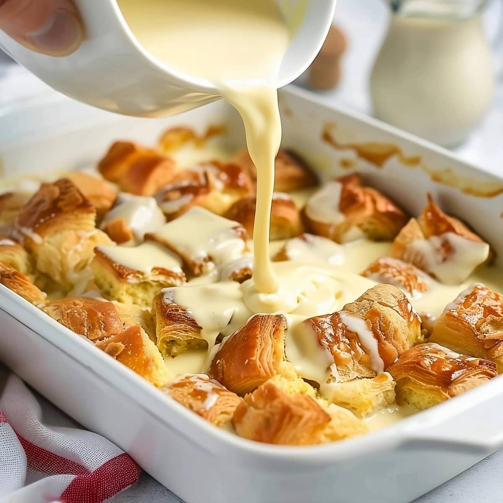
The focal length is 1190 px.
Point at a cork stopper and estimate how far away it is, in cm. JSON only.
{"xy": [327, 61], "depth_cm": 80.8}
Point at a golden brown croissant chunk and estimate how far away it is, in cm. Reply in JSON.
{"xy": [291, 418], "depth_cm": 42.7}
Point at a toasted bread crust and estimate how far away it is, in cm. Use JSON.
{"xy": [250, 353], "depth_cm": 47.9}
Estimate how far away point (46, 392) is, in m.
0.500
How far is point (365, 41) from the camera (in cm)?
92.7
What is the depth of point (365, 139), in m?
0.635
